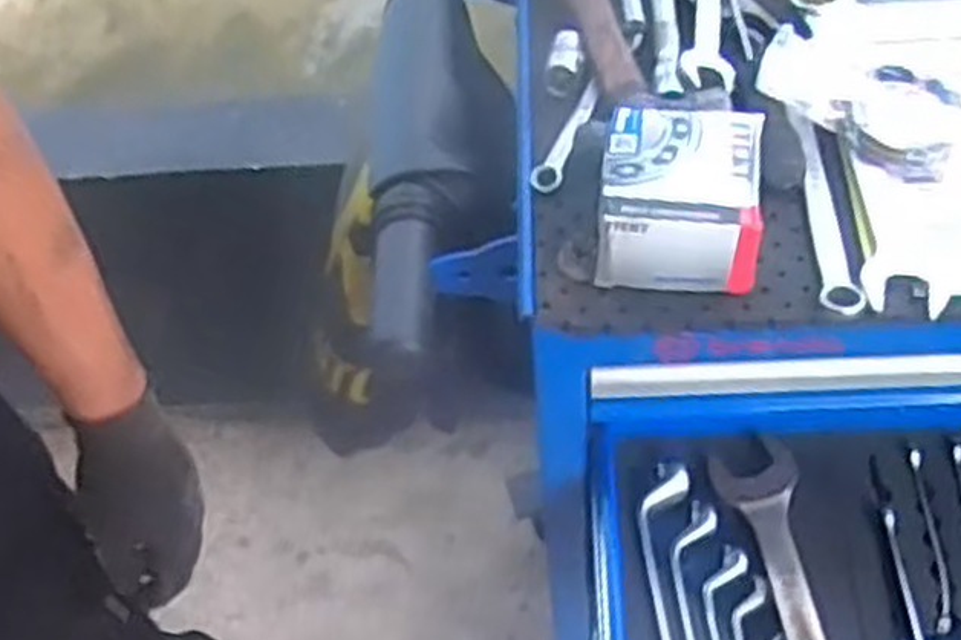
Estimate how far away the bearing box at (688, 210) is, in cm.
64.2
